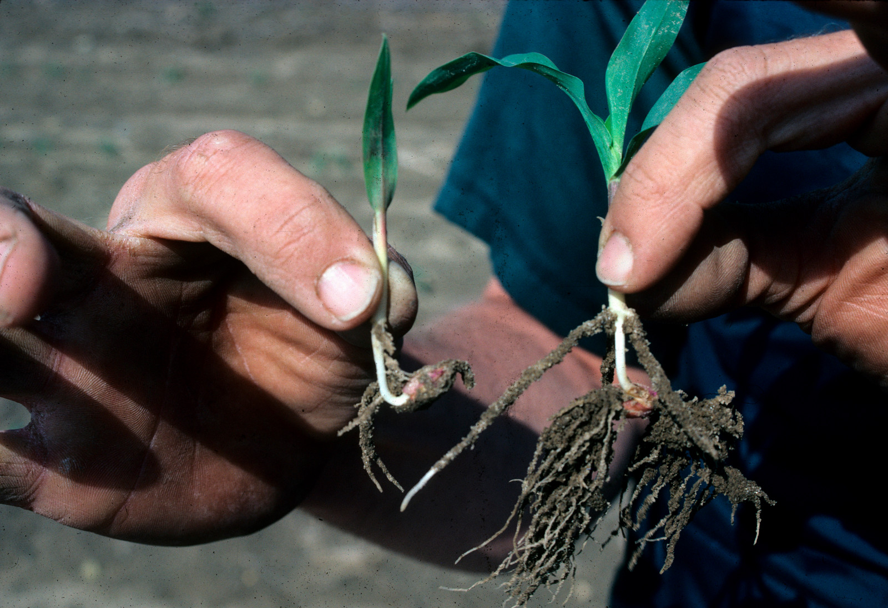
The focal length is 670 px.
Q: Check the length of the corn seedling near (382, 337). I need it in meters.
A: 0.104 meters
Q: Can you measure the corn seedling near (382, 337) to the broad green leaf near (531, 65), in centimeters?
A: 7.6 centimeters
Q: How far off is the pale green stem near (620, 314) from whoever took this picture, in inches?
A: 6.5 inches
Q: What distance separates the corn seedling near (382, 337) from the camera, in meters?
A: 0.158 meters
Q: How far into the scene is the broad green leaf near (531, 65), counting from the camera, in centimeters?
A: 16.4 centimeters
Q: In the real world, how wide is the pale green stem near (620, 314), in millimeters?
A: 4 millimeters
